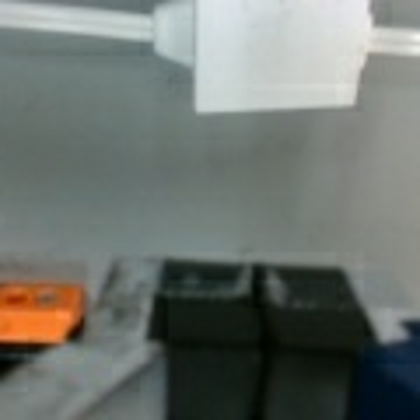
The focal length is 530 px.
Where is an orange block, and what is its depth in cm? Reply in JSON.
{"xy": [47, 313], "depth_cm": 18.3}
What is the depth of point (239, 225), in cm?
18.5
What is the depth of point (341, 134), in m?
0.172
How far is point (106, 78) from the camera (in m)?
0.161
